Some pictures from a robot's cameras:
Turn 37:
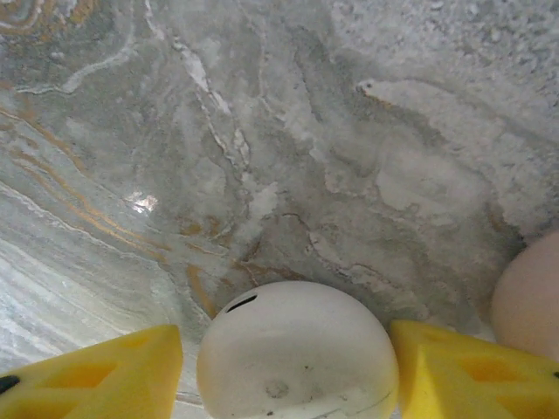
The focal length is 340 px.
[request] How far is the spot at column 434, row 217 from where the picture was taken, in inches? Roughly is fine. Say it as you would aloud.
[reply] Three inches
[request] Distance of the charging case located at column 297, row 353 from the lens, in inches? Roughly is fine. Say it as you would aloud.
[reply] Three inches
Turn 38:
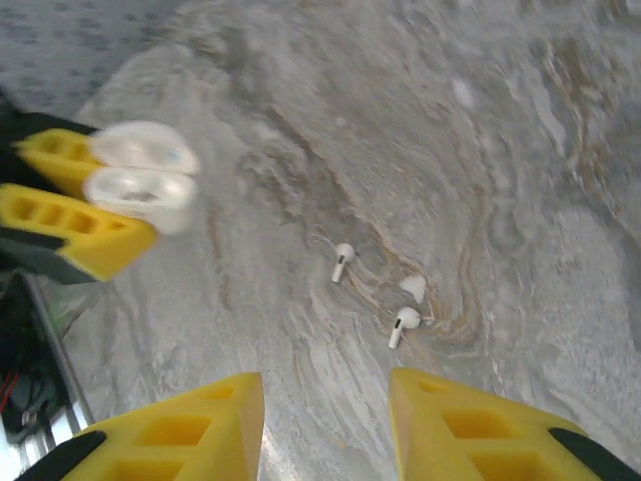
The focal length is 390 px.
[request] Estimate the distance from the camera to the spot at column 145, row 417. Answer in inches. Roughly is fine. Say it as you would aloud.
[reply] Three inches
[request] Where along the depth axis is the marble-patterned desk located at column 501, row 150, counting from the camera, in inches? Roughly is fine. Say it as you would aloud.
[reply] Twelve inches
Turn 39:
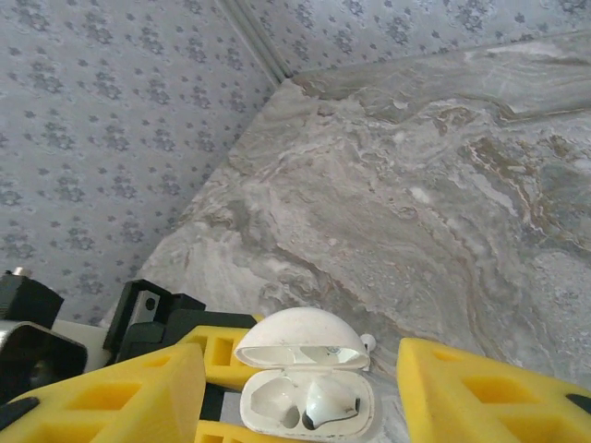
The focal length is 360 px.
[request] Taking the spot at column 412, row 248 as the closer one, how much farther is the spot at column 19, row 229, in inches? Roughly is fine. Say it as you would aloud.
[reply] Seven inches
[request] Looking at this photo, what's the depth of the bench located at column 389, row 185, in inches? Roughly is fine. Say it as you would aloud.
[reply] Seventeen inches
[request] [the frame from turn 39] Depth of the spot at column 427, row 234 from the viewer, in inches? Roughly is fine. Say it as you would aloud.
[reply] Fifteen inches
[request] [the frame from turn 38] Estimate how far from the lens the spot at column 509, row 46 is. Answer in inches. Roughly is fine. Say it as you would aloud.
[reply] Fourteen inches
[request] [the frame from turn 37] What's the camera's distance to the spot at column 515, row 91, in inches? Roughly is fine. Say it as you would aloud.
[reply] Three inches
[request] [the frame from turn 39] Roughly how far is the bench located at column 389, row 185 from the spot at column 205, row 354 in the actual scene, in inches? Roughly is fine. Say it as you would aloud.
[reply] Fourteen inches
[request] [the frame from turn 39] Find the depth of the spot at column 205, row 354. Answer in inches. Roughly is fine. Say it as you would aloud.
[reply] Six inches
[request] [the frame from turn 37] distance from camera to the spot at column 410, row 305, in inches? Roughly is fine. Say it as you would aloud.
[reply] Three inches
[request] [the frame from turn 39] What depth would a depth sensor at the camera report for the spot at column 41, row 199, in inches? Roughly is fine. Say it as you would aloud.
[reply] Twenty-three inches
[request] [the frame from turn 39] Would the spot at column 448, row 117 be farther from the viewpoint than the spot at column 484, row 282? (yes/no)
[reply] Yes
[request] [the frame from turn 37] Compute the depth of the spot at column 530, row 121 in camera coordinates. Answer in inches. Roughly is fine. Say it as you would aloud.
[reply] Three inches
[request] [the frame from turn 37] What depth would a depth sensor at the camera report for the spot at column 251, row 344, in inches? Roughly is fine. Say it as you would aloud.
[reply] Three inches
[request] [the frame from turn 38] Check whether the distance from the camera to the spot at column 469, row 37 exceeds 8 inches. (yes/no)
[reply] Yes
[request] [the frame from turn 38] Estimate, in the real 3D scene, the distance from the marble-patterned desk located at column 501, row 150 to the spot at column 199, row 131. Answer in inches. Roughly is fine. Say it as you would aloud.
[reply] Thirteen inches
